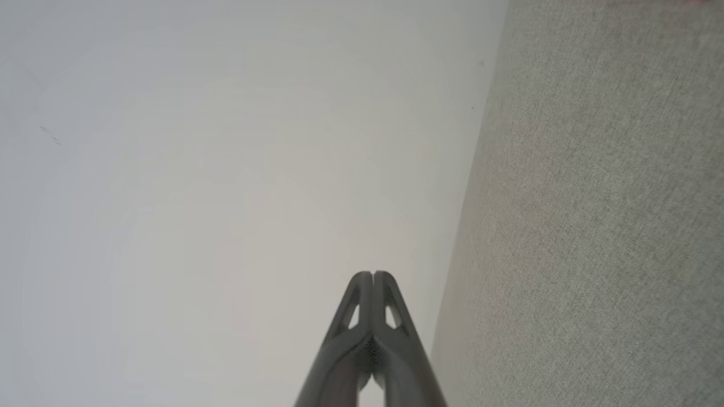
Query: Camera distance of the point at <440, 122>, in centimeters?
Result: 60.8
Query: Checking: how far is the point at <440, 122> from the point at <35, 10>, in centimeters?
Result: 63.8
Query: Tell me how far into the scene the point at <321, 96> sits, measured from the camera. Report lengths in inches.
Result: 23.6
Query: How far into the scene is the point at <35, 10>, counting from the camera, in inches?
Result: 22.1
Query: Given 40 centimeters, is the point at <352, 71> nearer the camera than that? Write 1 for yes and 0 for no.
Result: 0
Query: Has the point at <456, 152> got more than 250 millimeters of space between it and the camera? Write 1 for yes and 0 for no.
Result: 1
